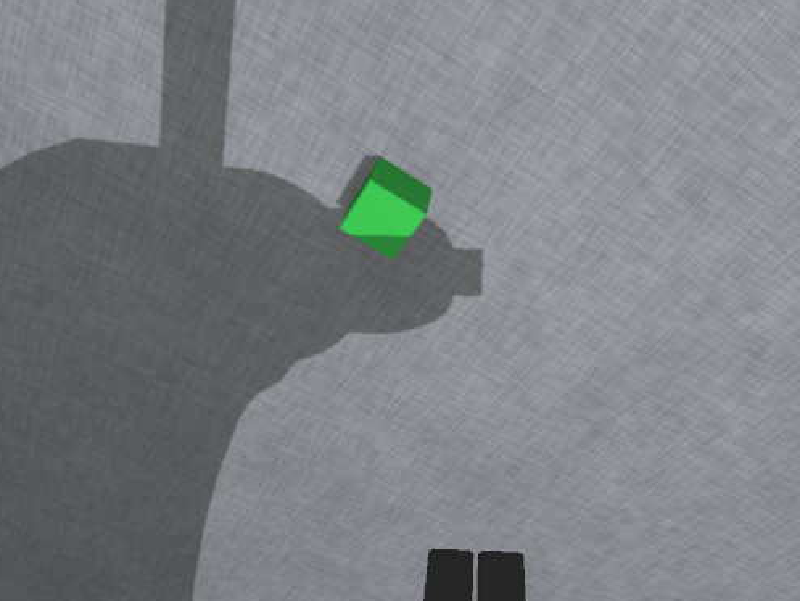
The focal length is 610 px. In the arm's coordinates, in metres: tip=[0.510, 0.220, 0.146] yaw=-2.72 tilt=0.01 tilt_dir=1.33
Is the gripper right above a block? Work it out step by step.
Block: at (387, 208)
Spot straight below the gripper: (485, 238)
Error right in the picture ≈ -0.031 m
Error up in the picture ≈ 0.022 m
Picture right, in the arm's axes = (cos(yaw), sin(yaw)) = (cos(-2.72), sin(-2.72)) = (-0.912, -0.409)
Picture up, in the arm's axes = (-sin(yaw), cos(yaw)) = (0.409, -0.912)
Move = error right × picture right + error up × picture up = -0.031 × (-0.912, -0.409) + 0.022 × (0.409, -0.912) = (0.037, -0.007) m
Target = tip + move = (0.510, 0.220) + (0.037, -0.007) = (0.547, 0.213) m
Length of the move = √(0.037² + (-0.007)²) = 0.038 m
Lined up (within 0.02 m)? 0.038 ≥ 0.02, so no
